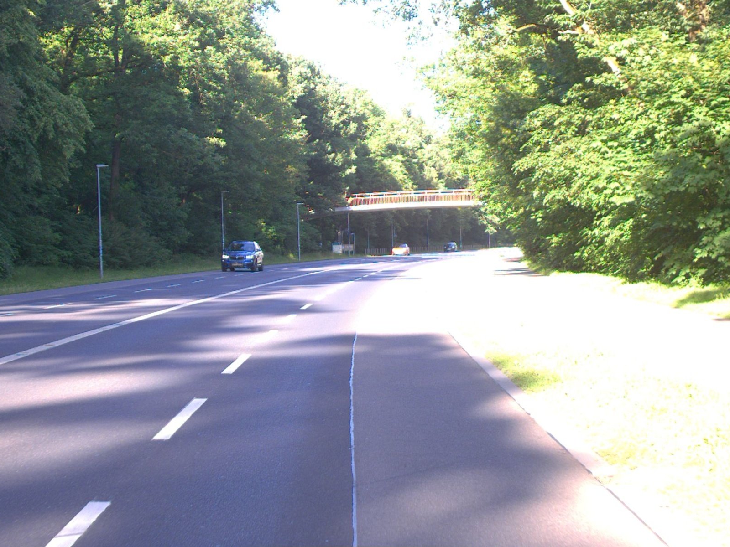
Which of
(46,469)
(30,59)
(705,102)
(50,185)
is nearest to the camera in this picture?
(46,469)

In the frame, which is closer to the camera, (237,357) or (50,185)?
(237,357)

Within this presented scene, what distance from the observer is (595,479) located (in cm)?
1049

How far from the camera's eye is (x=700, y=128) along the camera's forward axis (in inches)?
1325

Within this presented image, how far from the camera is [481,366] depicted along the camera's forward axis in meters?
20.0

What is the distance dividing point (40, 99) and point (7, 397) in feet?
158

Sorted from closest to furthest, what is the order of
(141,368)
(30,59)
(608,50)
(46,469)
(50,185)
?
(46,469), (141,368), (608,50), (30,59), (50,185)

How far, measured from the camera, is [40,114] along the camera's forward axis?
6172cm

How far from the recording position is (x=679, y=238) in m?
41.7

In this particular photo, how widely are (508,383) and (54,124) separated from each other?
4658 cm

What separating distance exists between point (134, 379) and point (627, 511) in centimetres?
910

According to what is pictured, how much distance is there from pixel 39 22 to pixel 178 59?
1698 centimetres

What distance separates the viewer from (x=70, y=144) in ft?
211

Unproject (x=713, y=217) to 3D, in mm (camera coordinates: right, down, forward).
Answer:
(8076, -1294, 36244)

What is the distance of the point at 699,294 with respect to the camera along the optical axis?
35.9 m

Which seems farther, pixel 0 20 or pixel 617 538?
pixel 0 20

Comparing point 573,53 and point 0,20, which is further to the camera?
point 0,20

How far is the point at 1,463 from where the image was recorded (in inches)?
426

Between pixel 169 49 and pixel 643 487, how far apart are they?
6988cm

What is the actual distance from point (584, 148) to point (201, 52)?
1431 inches

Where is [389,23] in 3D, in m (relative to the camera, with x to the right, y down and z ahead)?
(0.73, -7.42, 46.56)

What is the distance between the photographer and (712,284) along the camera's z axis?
37266 mm

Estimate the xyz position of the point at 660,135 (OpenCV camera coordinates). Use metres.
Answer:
(7.10, -3.30, 37.67)
